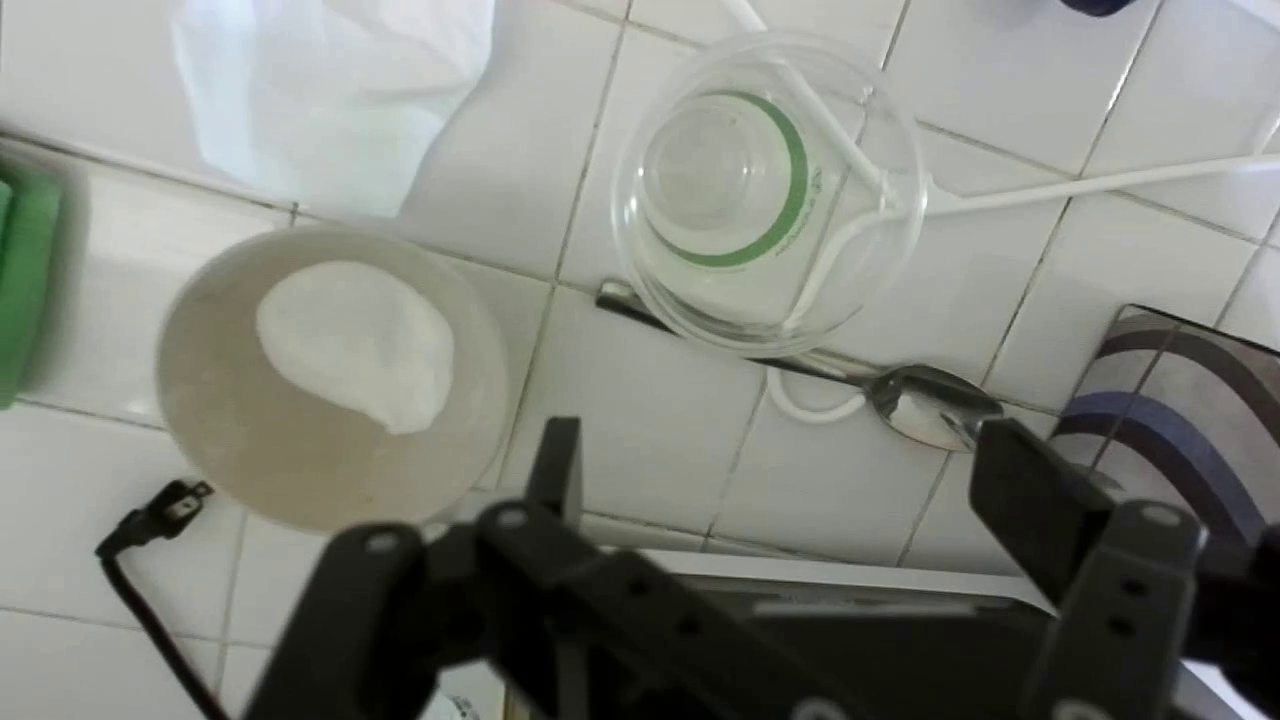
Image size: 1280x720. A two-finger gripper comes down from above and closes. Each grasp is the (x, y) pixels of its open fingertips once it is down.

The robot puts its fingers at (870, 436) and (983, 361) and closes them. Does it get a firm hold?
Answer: Yes

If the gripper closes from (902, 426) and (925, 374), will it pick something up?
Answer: No

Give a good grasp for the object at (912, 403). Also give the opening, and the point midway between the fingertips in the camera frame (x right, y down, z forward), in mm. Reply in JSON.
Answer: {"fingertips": [[893, 452], [945, 347]], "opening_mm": 59, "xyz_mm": [138, 20, 367]}

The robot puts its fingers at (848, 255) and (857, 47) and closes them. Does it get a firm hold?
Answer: No

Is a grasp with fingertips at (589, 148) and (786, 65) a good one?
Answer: No

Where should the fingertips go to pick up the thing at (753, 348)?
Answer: [[724, 213], [739, 276]]

